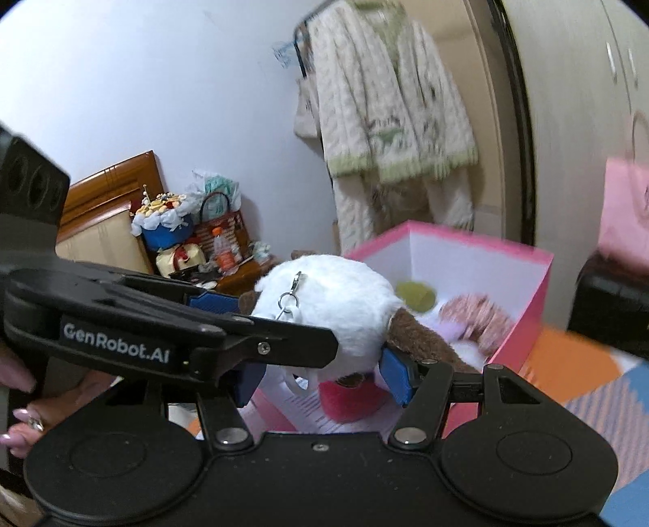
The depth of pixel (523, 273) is 27 cm.
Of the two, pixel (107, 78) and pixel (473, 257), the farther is pixel (107, 78).
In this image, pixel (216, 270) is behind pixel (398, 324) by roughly 95 cm.
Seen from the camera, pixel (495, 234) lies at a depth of 107 cm.
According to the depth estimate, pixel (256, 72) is 112 cm from the camera.
